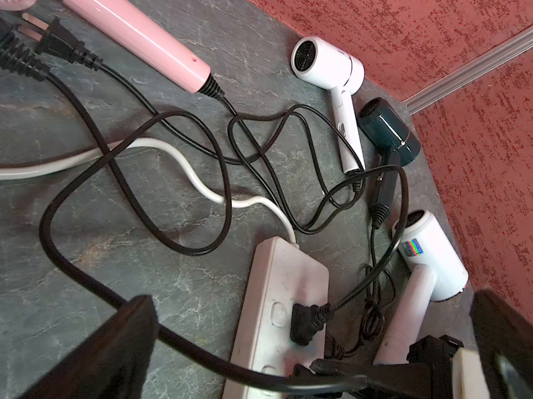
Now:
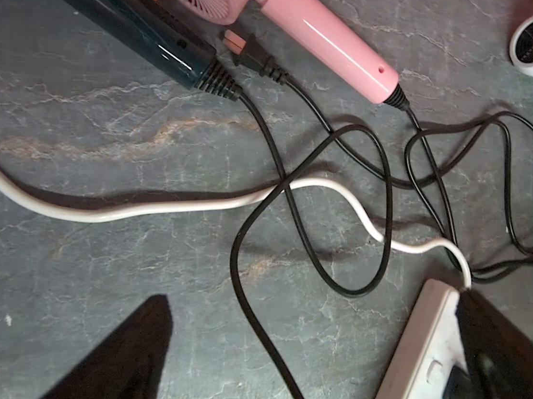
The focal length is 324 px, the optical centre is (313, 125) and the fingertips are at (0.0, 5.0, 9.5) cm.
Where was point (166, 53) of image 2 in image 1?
out of view
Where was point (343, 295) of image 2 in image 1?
[194, 259]
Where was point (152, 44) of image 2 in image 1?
out of view
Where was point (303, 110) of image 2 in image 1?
[123, 98]
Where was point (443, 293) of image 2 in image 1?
[271, 242]
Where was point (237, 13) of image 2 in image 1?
out of view
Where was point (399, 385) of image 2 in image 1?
[248, 336]
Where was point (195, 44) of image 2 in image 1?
out of view
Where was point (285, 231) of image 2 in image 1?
[120, 211]
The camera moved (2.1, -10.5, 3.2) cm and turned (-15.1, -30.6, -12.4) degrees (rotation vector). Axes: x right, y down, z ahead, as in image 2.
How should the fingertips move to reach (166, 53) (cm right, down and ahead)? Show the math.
Same point in image 1: out of view, so can't triangulate
Estimated depth ~ 20.2 cm
Right of the camera ~ -9.2 cm
Down from the camera ~ -4.2 cm
Offset = (right, down, depth) - fingertips = (-9.2, -4.2, 20.2) - (0.0, 5.0, 9.5) = (-9.2, -9.2, 10.7) cm
Would the fingertips close on that exact spot? no
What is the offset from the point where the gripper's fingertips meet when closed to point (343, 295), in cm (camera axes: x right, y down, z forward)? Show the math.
Same point in image 1: (194, 259)
Lens distortion: small
Corrected for the turn = (194, 259) rotated by (15.1, 30.6, 12.4) degrees = (360, 154)
Shift in y = 154 - 295 = -141 px
Pixels from centre = 154 - 125 = 29 px
Depth = (focal length * move down - pixels from centre * move ahead) / shift = (324 * (-10.5) - 29 * 3.2) / (-141) = (-3402 - 92.8) / (-141) = -3494.8 / (-141) = 24.8 cm
Right of the camera ~ 2.3 cm
Down from the camera ~ 12.2 cm
Offset = (right, down, depth) - fingertips = (2.3, 12.2, 24.8) - (0.0, 5.0, 9.5) = (2.3, 7.2, 15.3) cm
Would the fingertips close on that exact spot? no
